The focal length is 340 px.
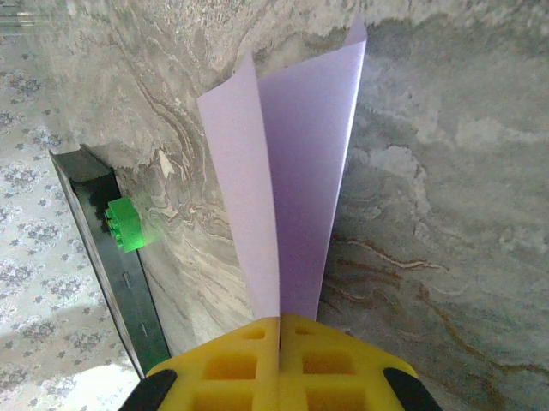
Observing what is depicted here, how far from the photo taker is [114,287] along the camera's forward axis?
1.289 feet

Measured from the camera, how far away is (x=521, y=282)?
63mm

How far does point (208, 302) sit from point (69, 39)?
0.940 feet

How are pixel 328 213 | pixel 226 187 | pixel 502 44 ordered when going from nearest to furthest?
pixel 502 44 → pixel 328 213 → pixel 226 187

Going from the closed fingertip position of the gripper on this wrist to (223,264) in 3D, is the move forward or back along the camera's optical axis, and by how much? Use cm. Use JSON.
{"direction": "forward", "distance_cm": 9.4}

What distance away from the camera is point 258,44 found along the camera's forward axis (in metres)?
0.10

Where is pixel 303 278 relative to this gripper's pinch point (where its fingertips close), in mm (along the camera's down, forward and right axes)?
(-11, 20, 8)

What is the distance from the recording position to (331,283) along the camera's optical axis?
0.11 meters

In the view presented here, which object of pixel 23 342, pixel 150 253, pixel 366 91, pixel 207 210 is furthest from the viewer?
pixel 23 342

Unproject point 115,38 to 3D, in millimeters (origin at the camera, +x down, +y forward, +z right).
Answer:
(-105, 208, -101)

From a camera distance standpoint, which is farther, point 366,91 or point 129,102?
point 129,102

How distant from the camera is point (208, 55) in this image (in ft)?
0.42

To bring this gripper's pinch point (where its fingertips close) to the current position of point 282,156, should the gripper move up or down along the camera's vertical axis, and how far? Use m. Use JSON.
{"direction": "up", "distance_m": 0.050}

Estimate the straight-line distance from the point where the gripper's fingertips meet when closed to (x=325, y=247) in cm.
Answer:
2.9

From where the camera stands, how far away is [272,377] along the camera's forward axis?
0.06 m

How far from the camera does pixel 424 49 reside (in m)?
0.06

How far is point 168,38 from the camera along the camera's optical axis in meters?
0.15

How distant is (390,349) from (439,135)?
6.6 centimetres

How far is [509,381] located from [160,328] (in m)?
0.44

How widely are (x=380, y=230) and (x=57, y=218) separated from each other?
723 mm

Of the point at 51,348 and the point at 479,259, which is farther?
the point at 51,348

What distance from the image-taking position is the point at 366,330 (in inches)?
4.17

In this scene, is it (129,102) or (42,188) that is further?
(42,188)

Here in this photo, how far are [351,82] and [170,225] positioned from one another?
0.20 meters

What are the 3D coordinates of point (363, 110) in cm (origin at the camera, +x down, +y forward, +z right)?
(-2.3, 7.9, 2.1)

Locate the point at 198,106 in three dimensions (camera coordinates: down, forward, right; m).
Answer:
(-0.043, 0.144, -0.033)

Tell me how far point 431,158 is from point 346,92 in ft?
0.08
